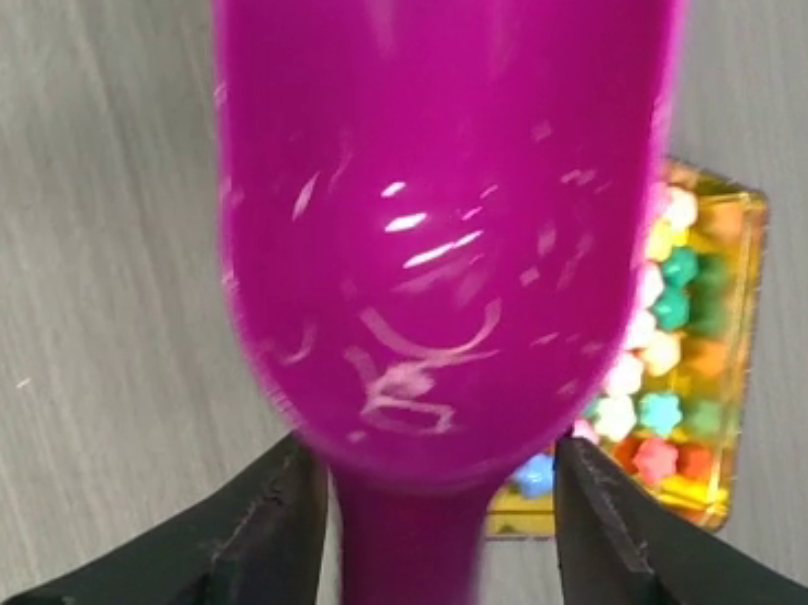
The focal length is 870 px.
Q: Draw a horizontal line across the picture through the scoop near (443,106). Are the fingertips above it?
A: no
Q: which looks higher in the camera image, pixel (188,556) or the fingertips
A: the fingertips
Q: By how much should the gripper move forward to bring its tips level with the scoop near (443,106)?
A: 2.0 centimetres
